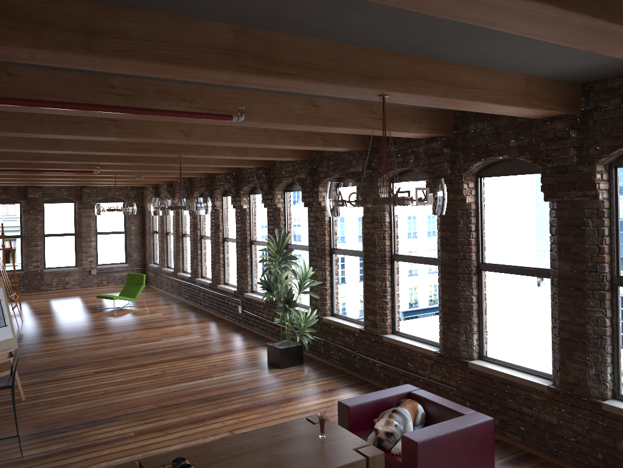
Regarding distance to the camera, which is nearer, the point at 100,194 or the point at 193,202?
the point at 193,202

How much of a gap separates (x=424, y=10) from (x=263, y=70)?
3.99 ft

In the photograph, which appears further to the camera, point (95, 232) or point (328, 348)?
point (95, 232)

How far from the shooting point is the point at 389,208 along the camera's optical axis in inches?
128

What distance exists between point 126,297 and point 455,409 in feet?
34.7

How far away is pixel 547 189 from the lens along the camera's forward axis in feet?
16.1

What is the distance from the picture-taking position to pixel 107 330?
1081 cm

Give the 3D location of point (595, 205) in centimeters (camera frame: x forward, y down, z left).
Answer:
(462, -3, -244)

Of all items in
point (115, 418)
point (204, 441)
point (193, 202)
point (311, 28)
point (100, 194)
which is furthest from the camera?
point (100, 194)

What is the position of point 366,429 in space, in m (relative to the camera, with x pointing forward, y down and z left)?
(4.87, 1.99, -0.50)

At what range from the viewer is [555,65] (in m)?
3.98

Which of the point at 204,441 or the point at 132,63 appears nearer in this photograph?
the point at 132,63

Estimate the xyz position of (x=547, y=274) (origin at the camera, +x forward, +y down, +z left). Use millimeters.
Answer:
(5158, 626, -2256)

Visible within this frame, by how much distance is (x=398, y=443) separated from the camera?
4418mm

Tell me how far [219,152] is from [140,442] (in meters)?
3.82

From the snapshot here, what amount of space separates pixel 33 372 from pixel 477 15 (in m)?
8.27

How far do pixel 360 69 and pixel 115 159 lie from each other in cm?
587

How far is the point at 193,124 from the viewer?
19.3ft

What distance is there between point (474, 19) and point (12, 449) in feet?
19.2

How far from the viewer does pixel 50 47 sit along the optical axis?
2487 mm

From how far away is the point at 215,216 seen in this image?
1217 cm

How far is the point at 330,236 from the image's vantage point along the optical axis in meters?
8.39

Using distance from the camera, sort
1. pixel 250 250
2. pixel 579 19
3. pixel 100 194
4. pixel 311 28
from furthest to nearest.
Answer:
pixel 100 194 → pixel 250 250 → pixel 311 28 → pixel 579 19
